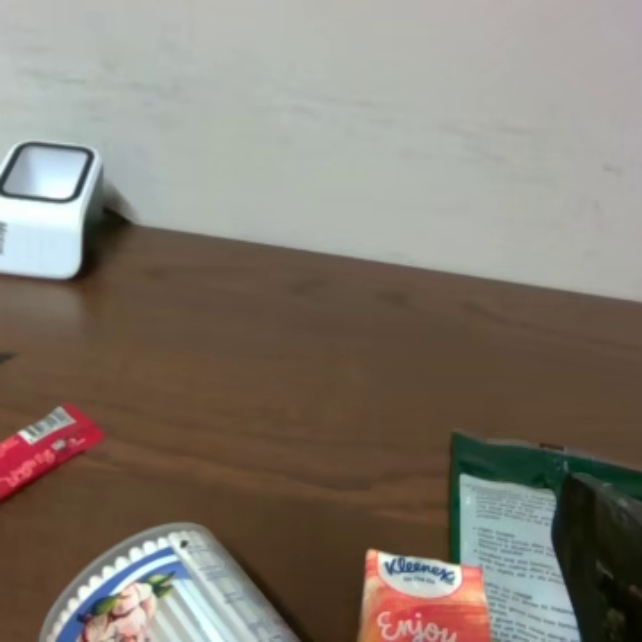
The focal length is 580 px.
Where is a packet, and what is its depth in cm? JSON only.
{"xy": [425, 600], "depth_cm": 23.7}
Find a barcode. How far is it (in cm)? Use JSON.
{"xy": [56, 419], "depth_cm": 33.9}
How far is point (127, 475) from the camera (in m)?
0.32
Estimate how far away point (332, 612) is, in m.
0.27
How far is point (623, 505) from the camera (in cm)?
7.9
